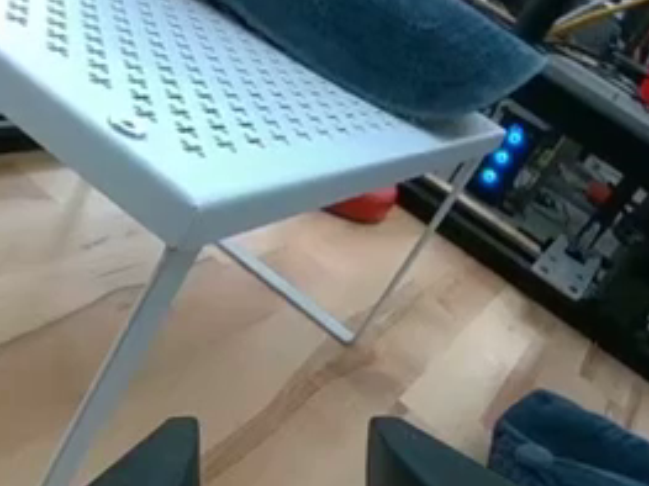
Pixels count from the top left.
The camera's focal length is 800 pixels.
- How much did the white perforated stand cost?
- Can't tell from the photo.
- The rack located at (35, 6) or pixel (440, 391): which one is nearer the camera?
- I'd say the rack located at (35, 6).
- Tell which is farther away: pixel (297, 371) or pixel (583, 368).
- Pixel (583, 368), I'd say.
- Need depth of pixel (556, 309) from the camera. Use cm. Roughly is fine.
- Estimated at 73cm.
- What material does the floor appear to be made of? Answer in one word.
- Wood
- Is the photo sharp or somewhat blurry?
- It is somewhat blurry, with soft edges and little fine detail.
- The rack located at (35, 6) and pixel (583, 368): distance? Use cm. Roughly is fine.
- Around 54cm, point to point.
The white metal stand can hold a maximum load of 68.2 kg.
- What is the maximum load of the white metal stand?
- The white metal stand can hold a maximum load of 68.2 kg.
